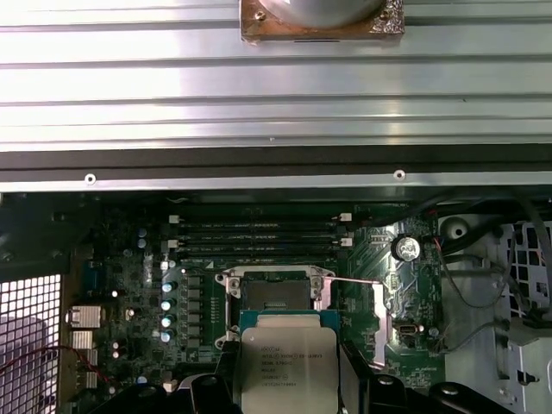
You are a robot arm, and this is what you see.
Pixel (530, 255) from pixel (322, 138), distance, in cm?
I get 19.9 cm.
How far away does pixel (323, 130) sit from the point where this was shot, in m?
Around 0.326 m.
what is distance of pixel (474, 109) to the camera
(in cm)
I'd estimate 32.5 cm.
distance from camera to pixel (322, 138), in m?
Around 0.326 m.
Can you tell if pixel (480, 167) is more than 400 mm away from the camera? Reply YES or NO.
NO
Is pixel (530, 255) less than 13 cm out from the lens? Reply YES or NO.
NO
